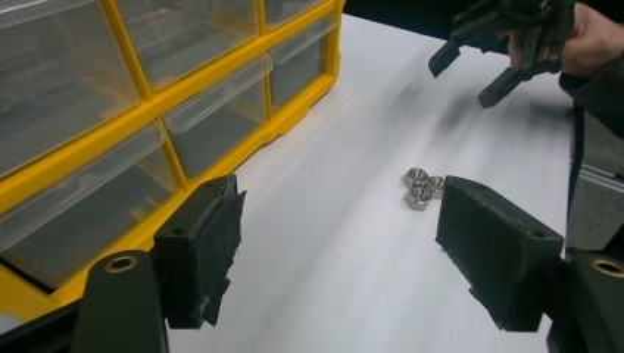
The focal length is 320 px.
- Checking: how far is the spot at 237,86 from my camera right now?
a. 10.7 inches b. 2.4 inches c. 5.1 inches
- a
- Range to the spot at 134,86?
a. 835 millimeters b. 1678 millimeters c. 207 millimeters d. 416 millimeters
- c
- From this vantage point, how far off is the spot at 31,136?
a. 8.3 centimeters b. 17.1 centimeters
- b
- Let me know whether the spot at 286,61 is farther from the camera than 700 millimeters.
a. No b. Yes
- a
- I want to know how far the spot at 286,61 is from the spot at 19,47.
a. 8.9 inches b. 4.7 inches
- a
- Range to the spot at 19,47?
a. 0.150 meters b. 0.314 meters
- a
